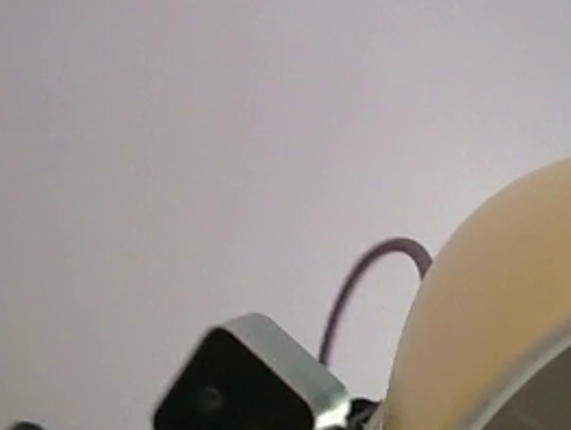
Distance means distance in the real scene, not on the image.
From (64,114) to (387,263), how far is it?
1.025ft

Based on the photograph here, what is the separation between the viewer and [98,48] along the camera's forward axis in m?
0.740

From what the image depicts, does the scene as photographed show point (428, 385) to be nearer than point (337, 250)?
Yes

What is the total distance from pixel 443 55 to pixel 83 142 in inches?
13.01

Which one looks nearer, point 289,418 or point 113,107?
point 289,418

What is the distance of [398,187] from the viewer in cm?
78.0

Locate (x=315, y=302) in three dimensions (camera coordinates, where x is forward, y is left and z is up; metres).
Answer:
(0.779, -0.029, -0.079)

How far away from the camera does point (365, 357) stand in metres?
0.783

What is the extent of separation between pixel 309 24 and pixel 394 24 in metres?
0.078

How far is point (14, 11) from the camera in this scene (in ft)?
2.393

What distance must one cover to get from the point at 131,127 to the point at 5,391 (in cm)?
24.7

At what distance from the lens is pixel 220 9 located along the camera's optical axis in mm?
750

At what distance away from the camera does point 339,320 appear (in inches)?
30.70

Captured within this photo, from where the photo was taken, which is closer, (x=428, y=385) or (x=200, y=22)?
(x=428, y=385)

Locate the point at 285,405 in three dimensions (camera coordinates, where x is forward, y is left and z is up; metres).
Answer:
(0.238, -0.001, -0.052)

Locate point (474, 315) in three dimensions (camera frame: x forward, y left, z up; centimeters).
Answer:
(9.2, -2.1, -1.1)

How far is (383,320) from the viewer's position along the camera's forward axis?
78.4 cm

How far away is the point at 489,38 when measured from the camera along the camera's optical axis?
0.779 m

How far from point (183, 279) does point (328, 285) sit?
0.130m

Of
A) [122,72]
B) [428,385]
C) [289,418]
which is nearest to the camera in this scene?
[428,385]

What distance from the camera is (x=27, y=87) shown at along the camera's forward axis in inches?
28.95

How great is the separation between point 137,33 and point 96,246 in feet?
0.611

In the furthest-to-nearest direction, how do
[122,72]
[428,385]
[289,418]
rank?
[122,72] > [289,418] > [428,385]
